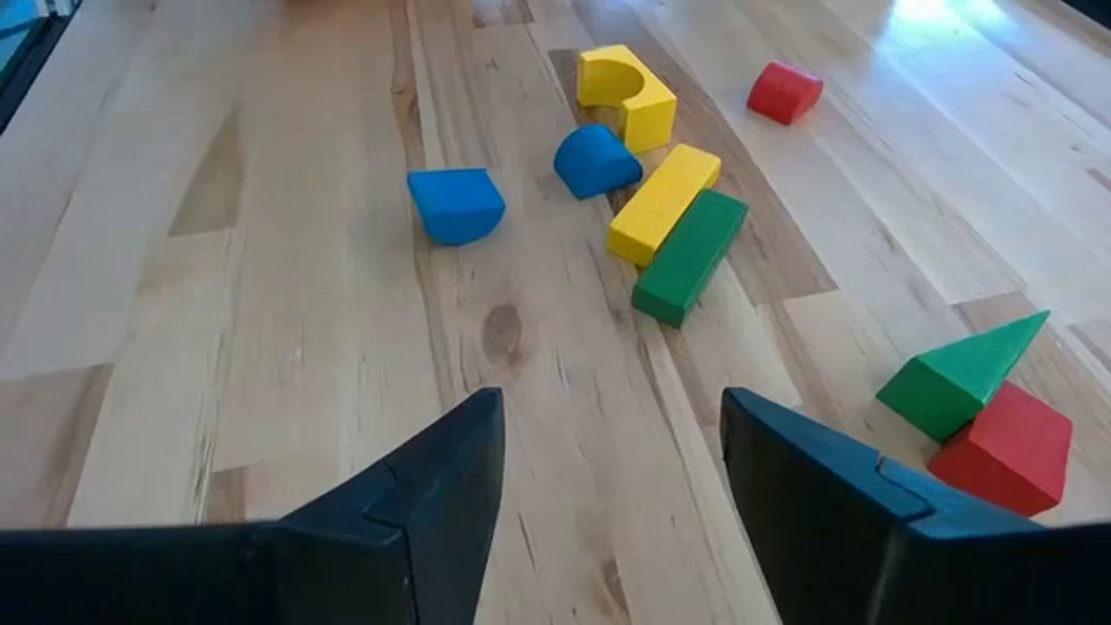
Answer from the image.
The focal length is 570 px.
If the green wedge slides right in the image, does the sideways gap between it and the yellow bar at (663, 202) get smaller? Answer: No
Trimming one side off the image so that the green wedge is cut out, which side goes, the left or right? Answer: Right
Pulled directly away from the camera, would the red block at (1005, 450) lead the way ahead of the yellow bar at (663, 202)? Answer: No
Which fits the blank to make this false, closer to or farther from: 'the red block at (1005, 450) is ___ the camera than the yellow bar at (663, 202)'? Answer: Farther from
